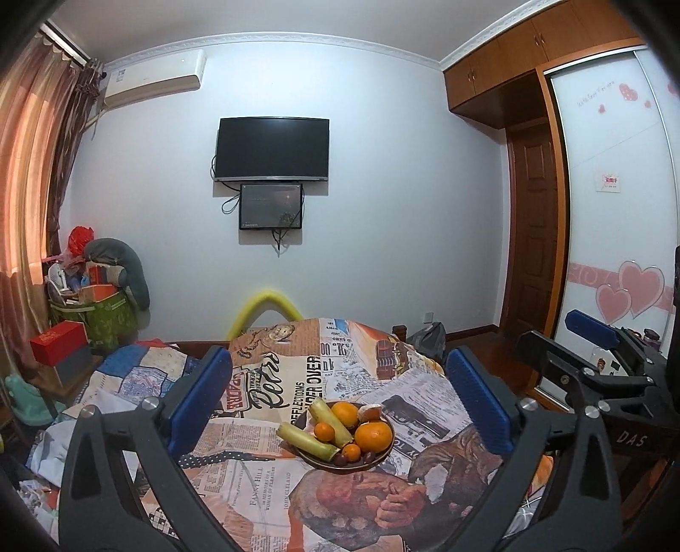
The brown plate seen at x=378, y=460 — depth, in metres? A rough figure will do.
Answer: The brown plate seen at x=378, y=460 sits about 0.36 m away.
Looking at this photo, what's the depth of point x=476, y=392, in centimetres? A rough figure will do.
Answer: It's about 9 cm away.
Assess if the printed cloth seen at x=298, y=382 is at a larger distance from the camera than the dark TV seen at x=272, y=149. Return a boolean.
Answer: False
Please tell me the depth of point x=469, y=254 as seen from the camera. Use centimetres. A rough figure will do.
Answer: Somewhere near 210 cm.
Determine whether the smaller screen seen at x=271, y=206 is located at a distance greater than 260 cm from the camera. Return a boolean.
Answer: False
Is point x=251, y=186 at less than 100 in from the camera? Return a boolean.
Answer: True
